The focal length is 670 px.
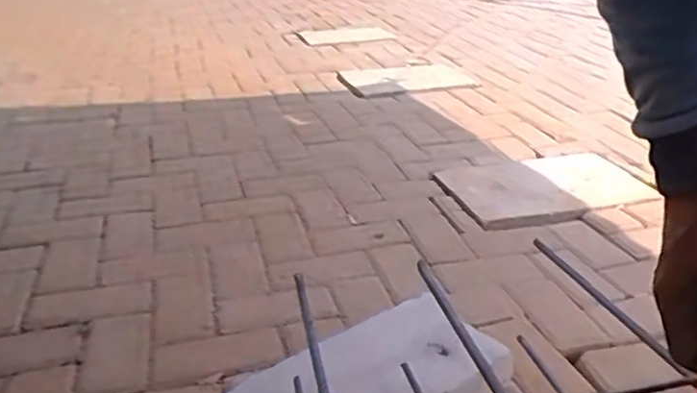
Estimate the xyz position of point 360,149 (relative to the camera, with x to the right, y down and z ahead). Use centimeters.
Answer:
(3.2, -13.0, 184.1)

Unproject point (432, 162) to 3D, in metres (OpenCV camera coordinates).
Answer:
(0.229, -0.092, 1.811)

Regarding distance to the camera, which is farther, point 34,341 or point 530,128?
point 530,128

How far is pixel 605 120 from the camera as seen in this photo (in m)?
2.042

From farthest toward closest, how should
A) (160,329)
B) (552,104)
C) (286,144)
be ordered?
(552,104) → (286,144) → (160,329)

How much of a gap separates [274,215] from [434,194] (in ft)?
1.315

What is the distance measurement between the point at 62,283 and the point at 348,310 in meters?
0.554

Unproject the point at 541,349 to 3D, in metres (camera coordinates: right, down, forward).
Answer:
(0.316, 0.250, 1.079)

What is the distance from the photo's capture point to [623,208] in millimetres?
1542

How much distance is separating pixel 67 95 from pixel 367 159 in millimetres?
1263

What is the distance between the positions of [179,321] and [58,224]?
0.520 m

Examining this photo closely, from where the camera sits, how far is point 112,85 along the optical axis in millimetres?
2626

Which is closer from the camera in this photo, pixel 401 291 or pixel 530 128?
pixel 401 291

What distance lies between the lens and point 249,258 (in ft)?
4.537

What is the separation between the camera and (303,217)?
5.030ft

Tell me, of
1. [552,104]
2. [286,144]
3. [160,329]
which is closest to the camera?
[160,329]

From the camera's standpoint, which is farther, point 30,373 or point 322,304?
point 322,304

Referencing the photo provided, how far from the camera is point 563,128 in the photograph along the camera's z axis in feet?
6.696

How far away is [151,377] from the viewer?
41.55 inches

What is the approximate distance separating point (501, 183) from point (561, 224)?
22.9 centimetres

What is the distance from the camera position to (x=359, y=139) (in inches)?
75.93

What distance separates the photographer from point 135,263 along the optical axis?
1364 millimetres

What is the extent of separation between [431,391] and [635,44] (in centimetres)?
62.0
